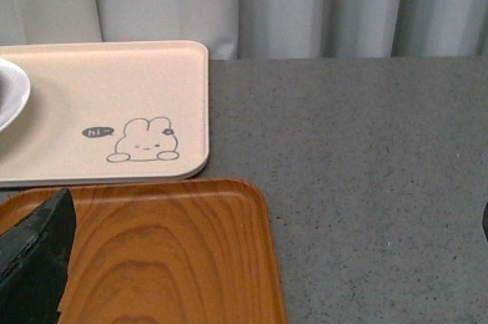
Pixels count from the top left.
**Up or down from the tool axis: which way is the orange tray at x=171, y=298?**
Down

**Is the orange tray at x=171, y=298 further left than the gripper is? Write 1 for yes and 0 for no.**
1

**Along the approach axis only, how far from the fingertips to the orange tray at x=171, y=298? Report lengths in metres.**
Around 0.147 metres

